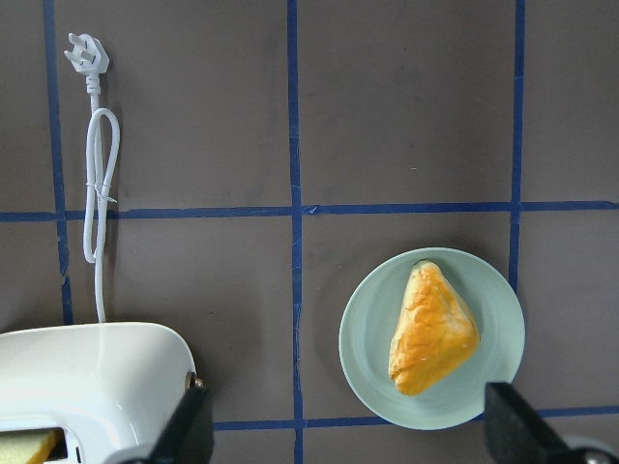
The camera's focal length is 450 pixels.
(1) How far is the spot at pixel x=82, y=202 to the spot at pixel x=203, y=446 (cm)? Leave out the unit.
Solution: 40.3
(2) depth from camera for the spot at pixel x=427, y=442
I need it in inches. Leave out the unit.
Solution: 20.1
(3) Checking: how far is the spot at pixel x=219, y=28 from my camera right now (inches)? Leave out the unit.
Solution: 18.0
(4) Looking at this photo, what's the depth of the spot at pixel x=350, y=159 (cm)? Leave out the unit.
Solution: 47.6
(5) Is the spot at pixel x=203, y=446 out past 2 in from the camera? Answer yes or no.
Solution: Yes.
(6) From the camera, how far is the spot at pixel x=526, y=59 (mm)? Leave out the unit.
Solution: 474
